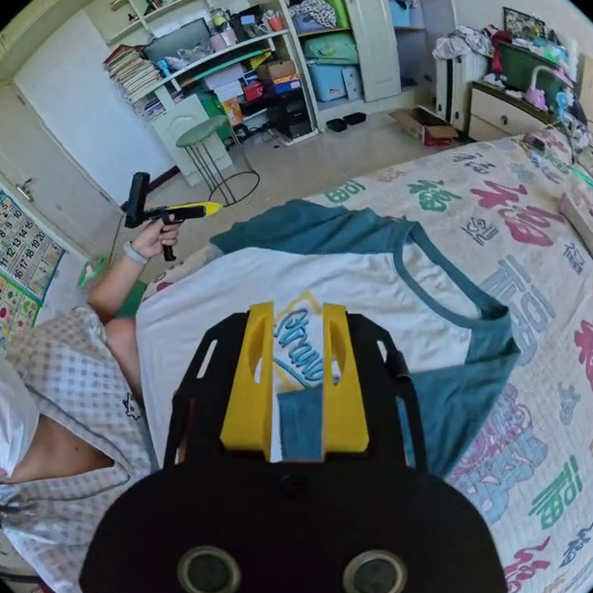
Compare the point at (243, 185) with the point at (233, 372): which one is closer to the camera?
The point at (233, 372)
Tell me if the point at (429, 137) is beyond 200 cm from the camera.
No
In this picture, how far from the camera is the point at (407, 224)?
About 36.3 cm
Is the separation between the point at (464, 259) and the camera under 20 cm?
No
How far does the point at (240, 260) lie from the point of view of this shot?
About 43.9 cm
Compute the depth of the point at (320, 331) in camera coordinates.
About 33.3 cm
need distance the point at (464, 259) to the point at (233, 372)
About 39.4 cm
